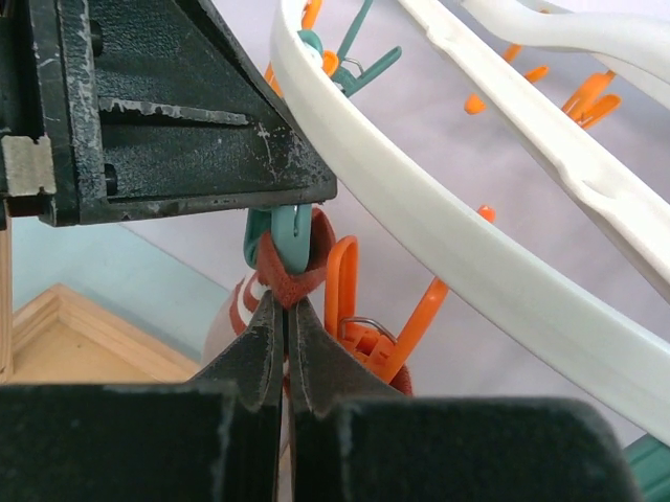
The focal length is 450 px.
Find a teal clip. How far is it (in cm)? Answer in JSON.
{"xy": [285, 220], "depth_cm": 13.8}
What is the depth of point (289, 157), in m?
0.134
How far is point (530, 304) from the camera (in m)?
0.088
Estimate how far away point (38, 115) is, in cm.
9.3
